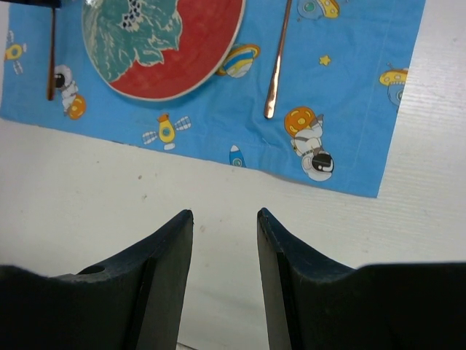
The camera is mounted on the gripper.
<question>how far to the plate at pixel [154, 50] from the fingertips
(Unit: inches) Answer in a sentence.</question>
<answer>The plate at pixel [154, 50] is located 11.2 inches from the end effector's fingertips.</answer>
